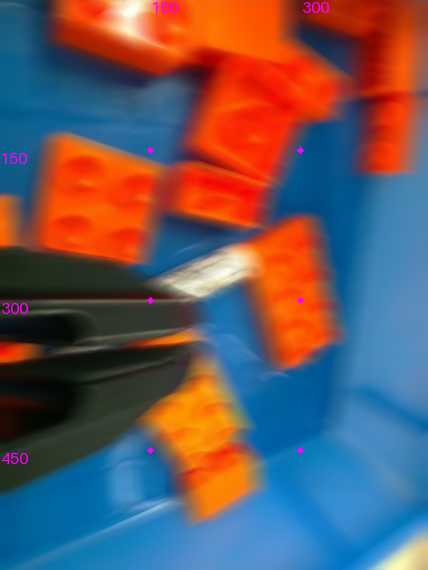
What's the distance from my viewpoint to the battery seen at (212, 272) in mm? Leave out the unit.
132
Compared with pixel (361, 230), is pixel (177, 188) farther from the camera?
Nope
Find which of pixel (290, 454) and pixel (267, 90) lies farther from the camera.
pixel (290, 454)
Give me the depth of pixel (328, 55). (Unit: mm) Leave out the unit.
140
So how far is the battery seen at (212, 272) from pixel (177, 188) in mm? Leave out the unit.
33
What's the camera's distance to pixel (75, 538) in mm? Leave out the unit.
147
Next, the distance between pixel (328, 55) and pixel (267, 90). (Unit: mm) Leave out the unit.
42
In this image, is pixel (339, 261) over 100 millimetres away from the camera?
Yep
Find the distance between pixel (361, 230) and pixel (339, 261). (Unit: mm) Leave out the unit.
19
